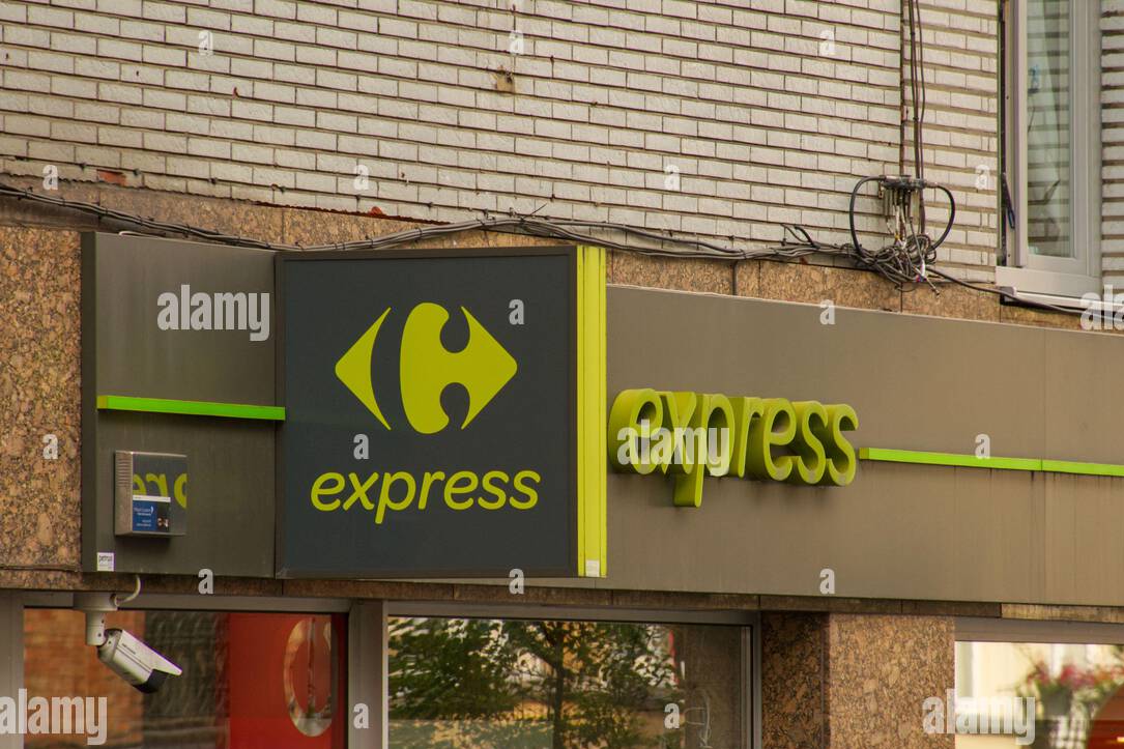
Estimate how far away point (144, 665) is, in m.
14.47
